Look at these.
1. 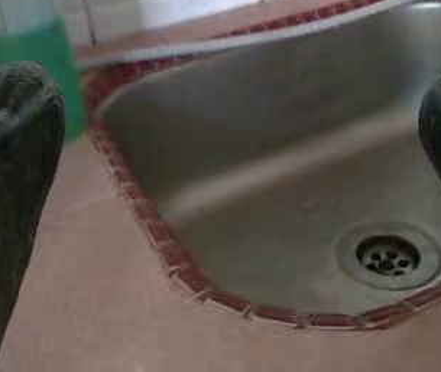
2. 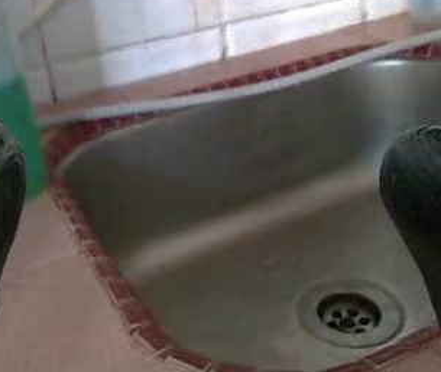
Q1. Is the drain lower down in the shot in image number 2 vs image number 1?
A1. yes

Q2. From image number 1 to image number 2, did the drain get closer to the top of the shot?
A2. no

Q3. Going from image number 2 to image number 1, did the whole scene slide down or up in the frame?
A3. up

